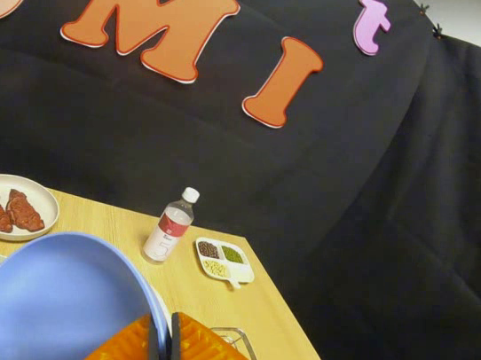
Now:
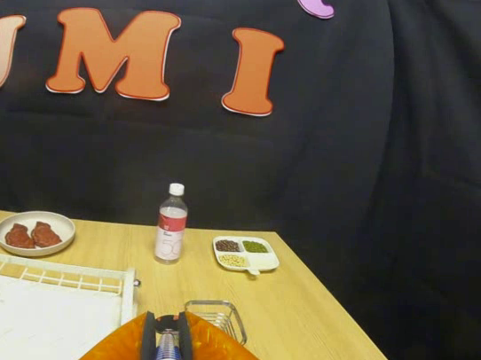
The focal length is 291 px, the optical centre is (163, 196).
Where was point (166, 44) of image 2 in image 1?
[213, 28]
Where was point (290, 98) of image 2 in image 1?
[304, 119]
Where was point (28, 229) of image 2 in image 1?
[2, 198]
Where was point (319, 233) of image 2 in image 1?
[276, 245]
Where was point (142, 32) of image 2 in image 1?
[194, 6]
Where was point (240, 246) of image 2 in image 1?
[219, 252]
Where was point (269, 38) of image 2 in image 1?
[312, 56]
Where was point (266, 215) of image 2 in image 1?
[238, 219]
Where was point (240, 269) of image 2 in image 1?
[221, 278]
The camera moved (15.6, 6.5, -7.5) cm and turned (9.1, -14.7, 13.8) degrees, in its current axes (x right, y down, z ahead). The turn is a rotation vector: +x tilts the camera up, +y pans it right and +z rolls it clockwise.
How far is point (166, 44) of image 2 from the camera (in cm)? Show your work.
Same point in image 1: (213, 28)
Lens distortion: too large to triangulate
Estimated depth ≈ 67.0 cm
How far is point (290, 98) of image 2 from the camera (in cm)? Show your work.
Same point in image 1: (304, 119)
Lens distortion: too large to triangulate
Estimated depth ≈ 73.1 cm
